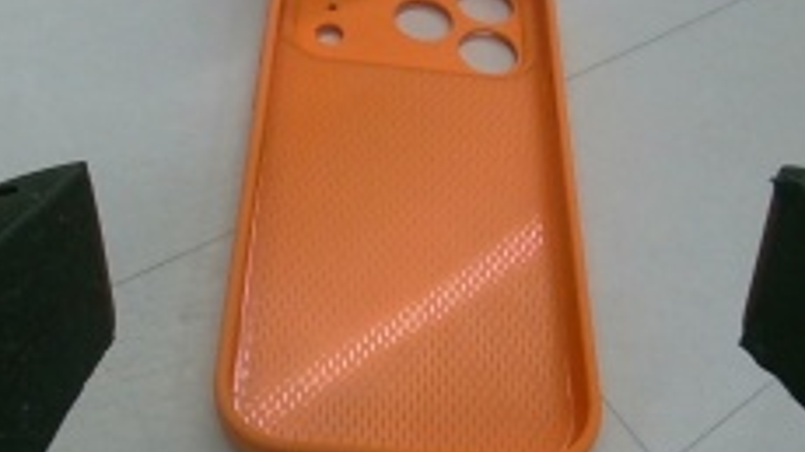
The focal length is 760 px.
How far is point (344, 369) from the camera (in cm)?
15.5
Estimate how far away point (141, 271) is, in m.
0.161
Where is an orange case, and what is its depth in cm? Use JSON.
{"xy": [407, 348], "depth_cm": 15.9}
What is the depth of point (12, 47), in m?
0.190
